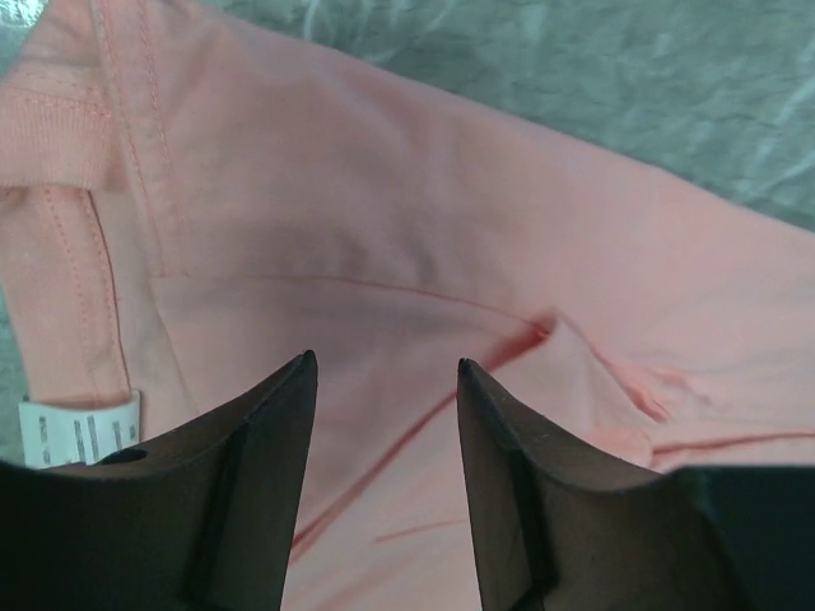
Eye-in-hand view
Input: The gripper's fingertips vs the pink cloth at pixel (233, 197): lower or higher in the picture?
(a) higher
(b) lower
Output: (b)
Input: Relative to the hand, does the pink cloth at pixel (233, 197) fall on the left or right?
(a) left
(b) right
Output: (a)
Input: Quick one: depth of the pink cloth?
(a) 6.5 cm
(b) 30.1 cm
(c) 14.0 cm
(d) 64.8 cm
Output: (c)
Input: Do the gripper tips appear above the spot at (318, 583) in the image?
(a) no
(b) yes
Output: (b)
